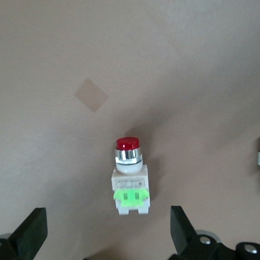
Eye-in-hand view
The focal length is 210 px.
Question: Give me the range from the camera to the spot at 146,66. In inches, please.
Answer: 8.2 inches

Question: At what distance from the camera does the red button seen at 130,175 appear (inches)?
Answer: 8.3 inches

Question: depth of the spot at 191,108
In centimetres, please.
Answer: 21.5 centimetres

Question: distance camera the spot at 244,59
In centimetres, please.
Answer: 20.3 centimetres

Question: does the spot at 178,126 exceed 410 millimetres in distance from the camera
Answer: No

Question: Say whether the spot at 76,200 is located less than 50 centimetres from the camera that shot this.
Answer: Yes

